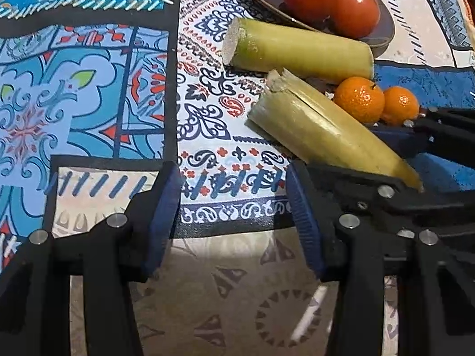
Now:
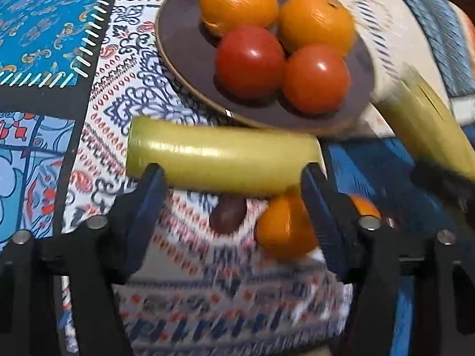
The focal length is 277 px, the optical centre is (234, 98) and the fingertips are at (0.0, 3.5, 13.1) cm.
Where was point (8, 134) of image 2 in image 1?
[103, 38]
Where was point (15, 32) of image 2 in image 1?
out of view
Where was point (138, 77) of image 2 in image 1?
[220, 5]
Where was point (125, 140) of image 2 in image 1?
[219, 44]
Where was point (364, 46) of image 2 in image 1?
[382, 2]
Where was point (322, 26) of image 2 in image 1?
out of view
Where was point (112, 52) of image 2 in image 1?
out of view
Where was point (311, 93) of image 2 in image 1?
[355, 19]
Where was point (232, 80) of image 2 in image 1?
[300, 4]
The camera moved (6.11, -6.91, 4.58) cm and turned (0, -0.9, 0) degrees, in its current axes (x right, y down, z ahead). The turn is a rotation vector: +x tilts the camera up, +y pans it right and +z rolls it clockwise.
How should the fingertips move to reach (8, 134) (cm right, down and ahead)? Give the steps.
Match in image 1: (103, 38)
Lens distortion: too large to triangulate
Estimated depth: about 14.3 cm
Right of the camera: about -15.8 cm
Down from the camera: about 2.5 cm
From the fingertips = (right, down, depth) - fingertips = (-15.8, 2.5, 14.3) - (0.0, 3.5, 13.1) = (-15.8, -1.0, 1.2) cm
Would closing now pinch that exact spot? no
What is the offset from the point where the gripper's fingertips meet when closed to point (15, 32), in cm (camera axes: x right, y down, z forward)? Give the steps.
Match in image 1: out of view, so can't triangulate
Estimated depth: about 20.0 cm
Right of the camera: about -21.3 cm
Down from the camera: about -6.4 cm
From the fingertips = (right, down, depth) - fingertips = (-21.3, -6.4, 20.0) - (0.0, 3.5, 13.1) = (-21.3, -9.9, 6.9) cm
Would closing now pinch that exact spot? no
